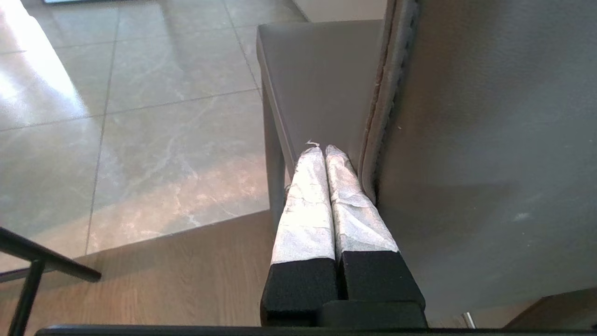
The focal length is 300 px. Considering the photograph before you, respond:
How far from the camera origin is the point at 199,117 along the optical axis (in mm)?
1168

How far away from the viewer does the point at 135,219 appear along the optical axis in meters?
0.869

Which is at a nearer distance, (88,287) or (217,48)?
(88,287)

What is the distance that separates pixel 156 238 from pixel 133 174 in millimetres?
263

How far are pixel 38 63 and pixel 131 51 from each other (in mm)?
381

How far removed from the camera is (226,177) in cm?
98.8

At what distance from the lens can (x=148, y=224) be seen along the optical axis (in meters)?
0.861

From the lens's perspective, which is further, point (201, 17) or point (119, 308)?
point (201, 17)

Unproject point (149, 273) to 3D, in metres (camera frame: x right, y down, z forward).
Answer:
(-0.391, 0.257, 0.773)

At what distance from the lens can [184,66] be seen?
4.555 feet

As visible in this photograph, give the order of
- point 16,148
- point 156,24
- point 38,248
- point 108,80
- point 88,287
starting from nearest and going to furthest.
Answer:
point 38,248 → point 88,287 → point 16,148 → point 108,80 → point 156,24

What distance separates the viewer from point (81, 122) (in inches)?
43.46

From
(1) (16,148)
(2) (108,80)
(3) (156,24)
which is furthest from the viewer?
(3) (156,24)

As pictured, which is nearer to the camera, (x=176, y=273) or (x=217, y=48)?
(x=176, y=273)

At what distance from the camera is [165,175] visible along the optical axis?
0.979m

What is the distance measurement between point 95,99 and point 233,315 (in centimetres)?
102.9

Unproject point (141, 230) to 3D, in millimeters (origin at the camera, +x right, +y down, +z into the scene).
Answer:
(-453, 159, 849)

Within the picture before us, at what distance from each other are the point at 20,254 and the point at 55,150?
595mm

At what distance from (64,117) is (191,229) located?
73.3 centimetres

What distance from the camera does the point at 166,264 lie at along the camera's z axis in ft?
2.591

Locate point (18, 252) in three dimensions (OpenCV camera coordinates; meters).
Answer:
(-0.531, 0.147, 0.558)

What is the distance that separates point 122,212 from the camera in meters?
0.879

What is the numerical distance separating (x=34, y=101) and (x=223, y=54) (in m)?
0.790
